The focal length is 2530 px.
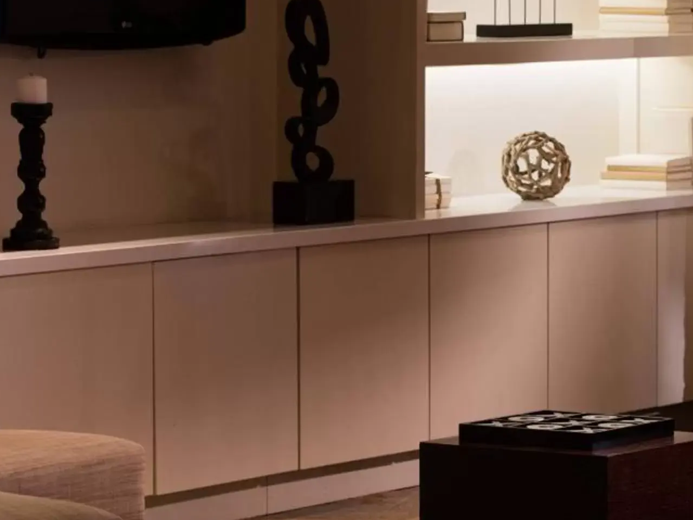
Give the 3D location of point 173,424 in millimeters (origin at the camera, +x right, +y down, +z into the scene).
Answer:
(-436, 415, 6433)

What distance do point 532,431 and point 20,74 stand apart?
1882 mm

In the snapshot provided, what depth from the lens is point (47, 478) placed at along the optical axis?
4886 mm

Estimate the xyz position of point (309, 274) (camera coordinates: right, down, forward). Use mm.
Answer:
(-100, 38, 6772)

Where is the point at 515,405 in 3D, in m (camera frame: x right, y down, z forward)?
(0.50, 0.43, 7.45)

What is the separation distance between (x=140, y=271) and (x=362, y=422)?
0.96 metres

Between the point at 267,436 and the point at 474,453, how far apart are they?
1.17 meters

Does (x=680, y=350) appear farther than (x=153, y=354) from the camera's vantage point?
Yes

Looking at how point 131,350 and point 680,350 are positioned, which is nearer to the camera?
point 131,350

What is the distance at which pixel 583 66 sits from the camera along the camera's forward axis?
27.3ft

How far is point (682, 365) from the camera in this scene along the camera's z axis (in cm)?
804

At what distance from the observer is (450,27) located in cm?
727

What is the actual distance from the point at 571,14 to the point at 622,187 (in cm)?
59

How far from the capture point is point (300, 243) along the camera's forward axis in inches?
265

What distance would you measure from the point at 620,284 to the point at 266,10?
1390 millimetres

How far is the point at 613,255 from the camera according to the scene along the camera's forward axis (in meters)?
7.72

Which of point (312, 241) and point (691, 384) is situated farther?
point (691, 384)

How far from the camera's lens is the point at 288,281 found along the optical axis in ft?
22.0

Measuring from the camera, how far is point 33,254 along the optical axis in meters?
6.07

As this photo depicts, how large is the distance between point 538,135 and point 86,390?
203cm

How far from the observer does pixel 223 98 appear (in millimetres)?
7306
